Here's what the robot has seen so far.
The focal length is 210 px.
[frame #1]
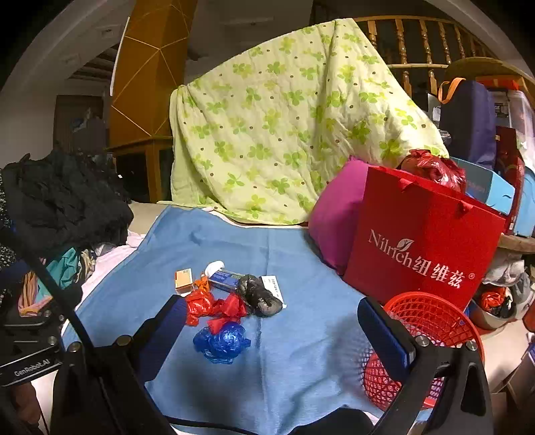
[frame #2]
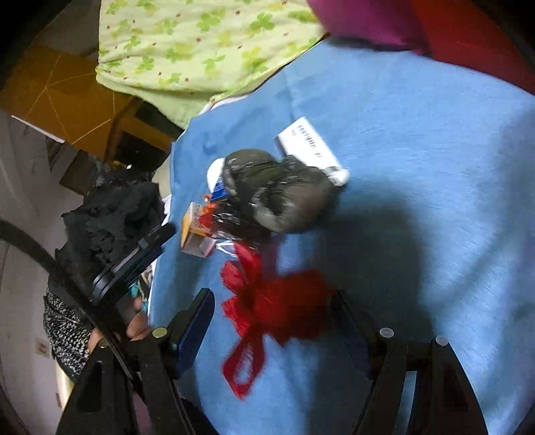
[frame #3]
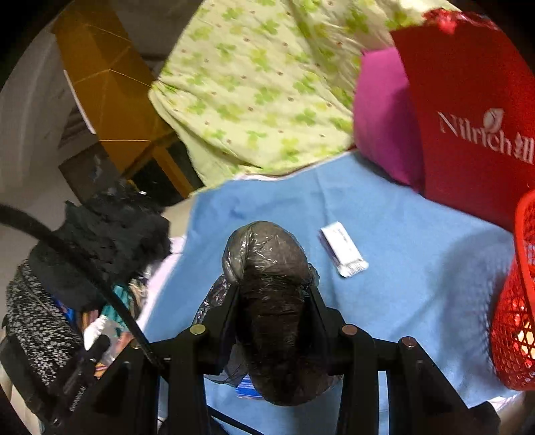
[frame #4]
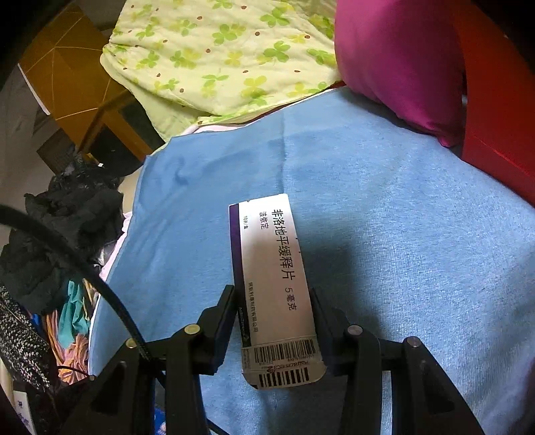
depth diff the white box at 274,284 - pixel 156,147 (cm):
-73.2
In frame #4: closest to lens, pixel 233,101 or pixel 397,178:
pixel 397,178
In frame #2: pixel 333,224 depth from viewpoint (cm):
15.8
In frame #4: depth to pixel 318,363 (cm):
8.2
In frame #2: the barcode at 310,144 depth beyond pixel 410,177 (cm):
5.8
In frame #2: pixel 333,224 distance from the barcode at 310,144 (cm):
8.2
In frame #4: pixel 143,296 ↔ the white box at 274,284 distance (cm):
28.9
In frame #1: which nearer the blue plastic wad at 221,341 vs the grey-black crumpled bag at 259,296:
blue plastic wad
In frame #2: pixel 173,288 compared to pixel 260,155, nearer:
pixel 260,155
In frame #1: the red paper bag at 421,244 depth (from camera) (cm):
32.2
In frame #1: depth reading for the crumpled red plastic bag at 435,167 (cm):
39.4
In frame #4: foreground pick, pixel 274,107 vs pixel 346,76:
pixel 346,76
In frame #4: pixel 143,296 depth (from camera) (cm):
28.6
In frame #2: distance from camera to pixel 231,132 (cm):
45.6
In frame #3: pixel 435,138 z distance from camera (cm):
22.0
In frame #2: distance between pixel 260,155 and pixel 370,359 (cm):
16.5
